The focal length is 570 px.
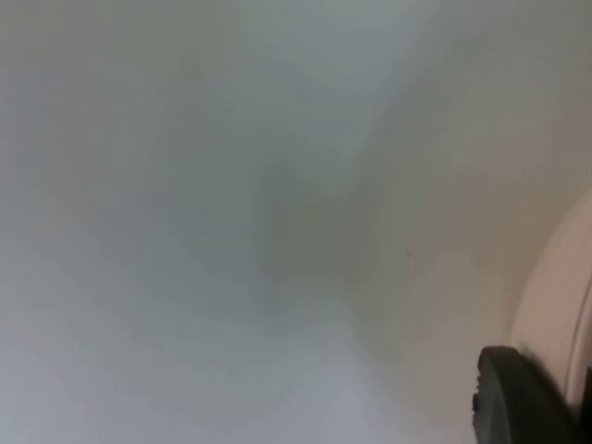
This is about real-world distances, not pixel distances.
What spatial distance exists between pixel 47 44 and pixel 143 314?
0.068 metres

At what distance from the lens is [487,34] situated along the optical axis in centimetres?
14.8

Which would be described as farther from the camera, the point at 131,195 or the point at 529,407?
the point at 131,195

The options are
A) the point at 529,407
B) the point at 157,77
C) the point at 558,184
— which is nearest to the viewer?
the point at 529,407

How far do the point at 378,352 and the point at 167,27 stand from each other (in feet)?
0.328

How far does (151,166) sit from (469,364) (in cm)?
10.2

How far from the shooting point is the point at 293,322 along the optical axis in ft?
0.498

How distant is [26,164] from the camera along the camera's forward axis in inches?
5.33

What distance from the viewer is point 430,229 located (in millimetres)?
154

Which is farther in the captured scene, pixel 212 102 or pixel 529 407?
pixel 212 102

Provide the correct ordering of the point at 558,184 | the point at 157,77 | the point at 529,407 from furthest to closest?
1. the point at 558,184
2. the point at 157,77
3. the point at 529,407

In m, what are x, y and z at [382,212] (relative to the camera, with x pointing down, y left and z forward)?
(-0.005, -0.022, 0.151)

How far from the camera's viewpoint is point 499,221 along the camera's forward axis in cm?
15.7

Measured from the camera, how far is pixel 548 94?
153 millimetres

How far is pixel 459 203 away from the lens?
0.154 meters

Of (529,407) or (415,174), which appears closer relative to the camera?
(529,407)

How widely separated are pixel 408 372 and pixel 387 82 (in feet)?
0.259

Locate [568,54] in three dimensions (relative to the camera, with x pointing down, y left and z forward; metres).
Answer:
(-0.047, -0.072, 0.153)

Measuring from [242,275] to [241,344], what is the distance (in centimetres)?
1.9

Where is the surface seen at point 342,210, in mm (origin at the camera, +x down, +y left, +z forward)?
(-6, -11, 149)

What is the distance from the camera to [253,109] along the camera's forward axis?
142mm

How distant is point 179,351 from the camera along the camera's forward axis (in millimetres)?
148

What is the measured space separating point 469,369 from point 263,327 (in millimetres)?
60
